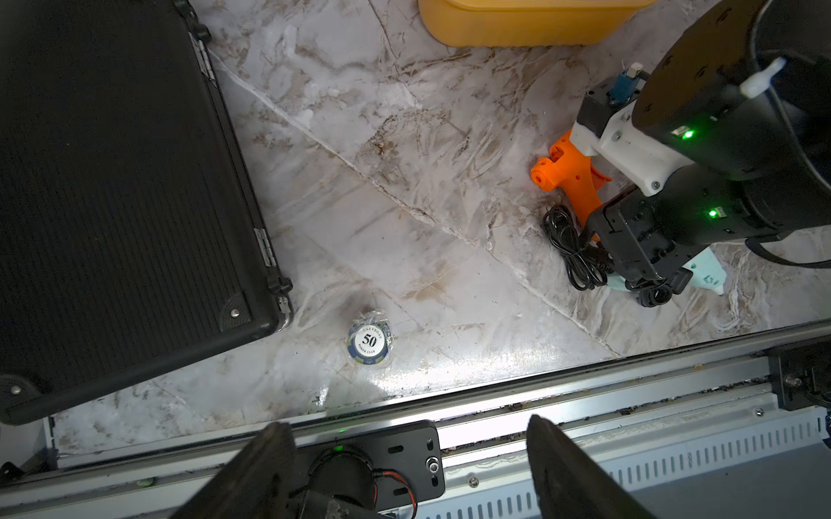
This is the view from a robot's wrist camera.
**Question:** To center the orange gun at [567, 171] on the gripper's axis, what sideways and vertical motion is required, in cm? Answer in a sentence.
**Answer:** Move the gripper 16.0 centimeters right and 3.8 centimeters up.

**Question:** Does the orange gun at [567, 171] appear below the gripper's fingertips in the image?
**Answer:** No.

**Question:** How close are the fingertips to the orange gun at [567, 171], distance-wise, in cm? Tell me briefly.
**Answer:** Estimated at 29.4 centimeters.

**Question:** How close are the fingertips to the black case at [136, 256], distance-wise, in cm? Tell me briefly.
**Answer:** Estimated at 24.4 centimeters.

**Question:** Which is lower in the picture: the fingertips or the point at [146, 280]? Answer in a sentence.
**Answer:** The fingertips are lower in the picture.

